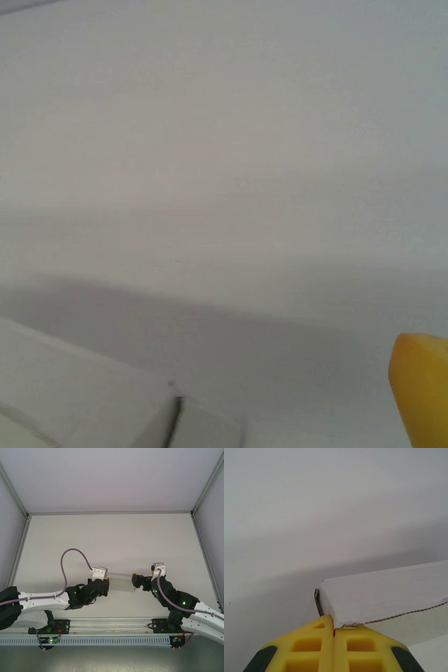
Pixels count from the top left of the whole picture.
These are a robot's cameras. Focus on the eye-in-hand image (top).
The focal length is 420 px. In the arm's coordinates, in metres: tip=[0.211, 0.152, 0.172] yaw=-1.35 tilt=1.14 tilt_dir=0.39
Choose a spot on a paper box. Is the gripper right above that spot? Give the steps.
Paper box: pixel (53, 384)
Spot straight below the gripper: (296, 439)
Offset right in the picture ≈ -0.079 m
Offset up in the picture ≈ 0.012 m
Picture right, in the arm's axes = (cos(yaw), sin(yaw)) = (cos(-1.35), sin(-1.35)) = (0.219, -0.976)
Picture up, in the arm's axes = (-sin(yaw), cos(yaw)) = (0.976, 0.219)
Move = offset right × picture right + offset up × picture up = -0.079 × (0.219, -0.976) + 0.012 × (0.976, 0.219) = (-0.006, 0.080) m
New position = tip + move = (0.211, 0.152) + (-0.006, 0.080) = (0.205, 0.232) m
Length of the move = √((-0.006)² + 0.080²) = 0.080 m
Lined up (within 0.02 m)? 0.080 ≥ 0.02, so no
